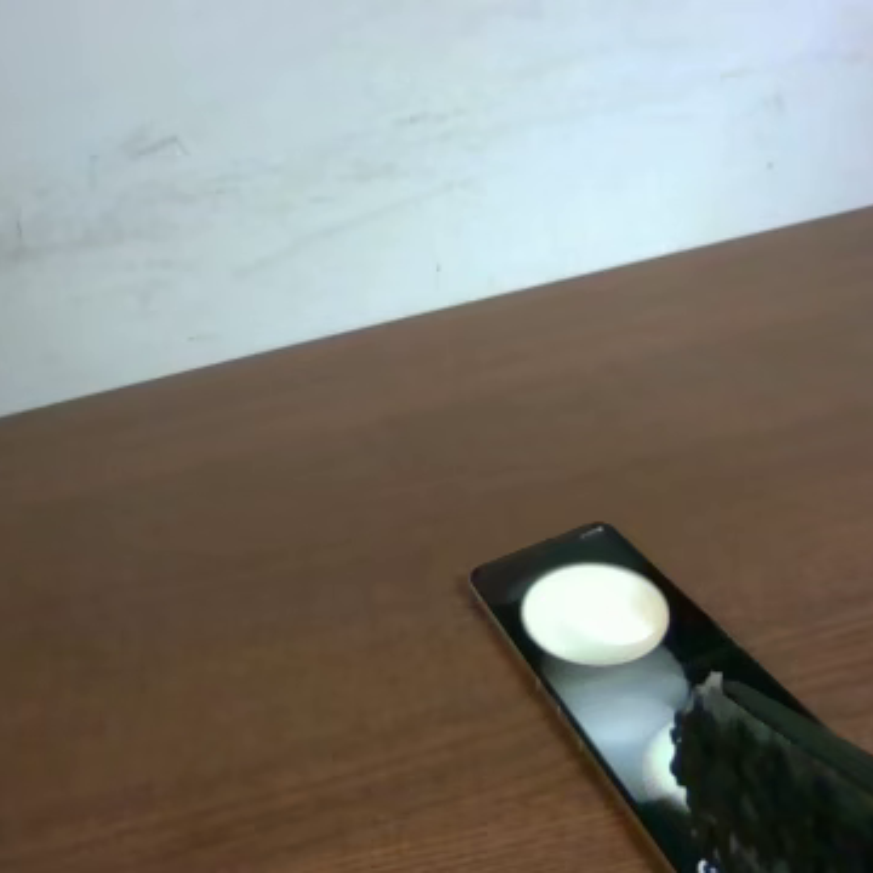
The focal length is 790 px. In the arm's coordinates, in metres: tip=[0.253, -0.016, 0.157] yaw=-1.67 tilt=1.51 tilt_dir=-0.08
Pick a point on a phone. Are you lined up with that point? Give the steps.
Phone: at (619, 643)
Going straight down, the gripper lands: below the picture
Error right in the picture ≈ 0.075 m
Error up in the picture ≈ 0.156 m
Picture right, in the arm's axes = (cos(yaw), sin(yaw)) = (cos(-1.67), sin(-1.67)) = (-0.099, -0.995)
Picture up, in the arm's axes = (-sin(yaw), cos(yaw)) = (0.995, -0.099)
Move = error right × picture right + error up × picture up = 0.075 × (-0.099, -0.995) + 0.156 × (0.995, -0.099) = (0.148, -0.090) m
New position = tip + move = (0.253, -0.016) + (0.148, -0.090) = (0.401, -0.106) m
Distance to move = √(0.148² + (-0.090)²) = 0.173 m
Lined up (within 0.02 m)? 0.173 ≥ 0.02, so no
